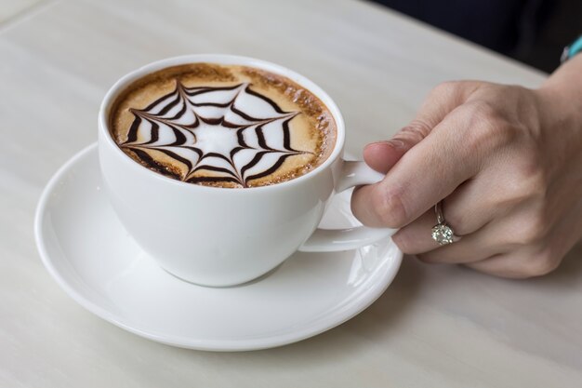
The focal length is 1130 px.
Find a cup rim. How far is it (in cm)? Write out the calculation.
Position in the image: (227, 61)
Edges: (102, 100), (344, 125)
Apparent span = √((344 - 102)² + (125 - 100)²) = 243 px
Real span ≈ 10.4 cm
Depth = focal length × real span / apparent span = 1130 × 10.4 / 243 = 48.4 cm
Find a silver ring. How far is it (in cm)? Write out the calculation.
Position in the image: (442, 228)
Edges: (437, 203), (444, 245)
Apparent span = √((444 - 437)² + (245 - 203)²) = 43 px
Real span ≈ 1.8 cm
Depth = focal length × real span / apparent span = 1130 × 1.8 / 43 = 47.3 cm
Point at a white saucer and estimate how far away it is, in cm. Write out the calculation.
Position in the image: (191, 306)
Edges: (38, 245), (370, 303)
Apparent span = √((370 - 38)² + (303 - 245)²) = 337 px
Real span ≈ 13.8 cm
Depth = focal length × real span / apparent span = 1130 × 13.8 / 337 = 46.3 cm
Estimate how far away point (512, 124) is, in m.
0.48
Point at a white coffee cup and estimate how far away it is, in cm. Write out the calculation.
Position in the image: (230, 214)
Edges: (104, 186), (394, 231)
Apparent span = √((394 - 104)² + (231 - 186)²) = 293 px
Real span ≈ 11.4 cm
Depth = focal length × real span / apparent span = 1130 × 11.4 / 293 = 44.0 cm
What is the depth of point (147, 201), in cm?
43.0
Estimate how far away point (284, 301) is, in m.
0.46
